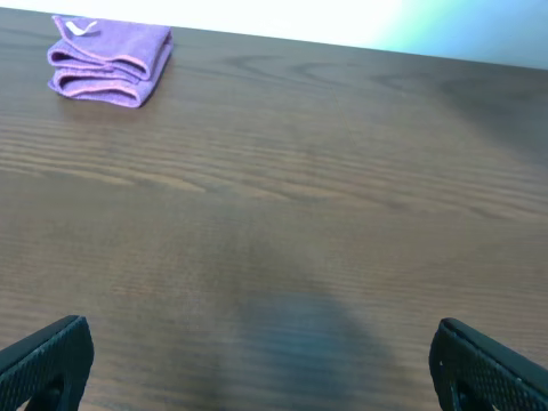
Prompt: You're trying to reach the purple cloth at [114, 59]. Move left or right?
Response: Left

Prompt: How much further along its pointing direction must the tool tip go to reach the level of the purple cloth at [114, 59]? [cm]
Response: 33.4 cm

